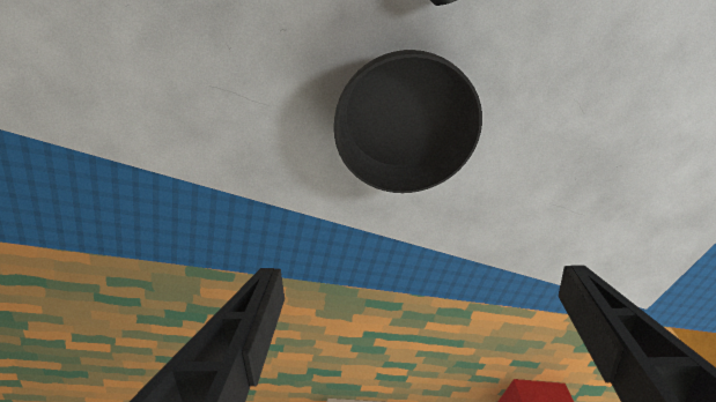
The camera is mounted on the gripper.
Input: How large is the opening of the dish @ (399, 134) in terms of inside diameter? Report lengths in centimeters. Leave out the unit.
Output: 8.1
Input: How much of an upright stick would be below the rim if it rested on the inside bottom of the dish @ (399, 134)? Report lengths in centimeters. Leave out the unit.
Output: 2.1
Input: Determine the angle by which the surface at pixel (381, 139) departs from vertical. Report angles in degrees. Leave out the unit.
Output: 90
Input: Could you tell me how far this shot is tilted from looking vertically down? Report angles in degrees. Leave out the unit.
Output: 34
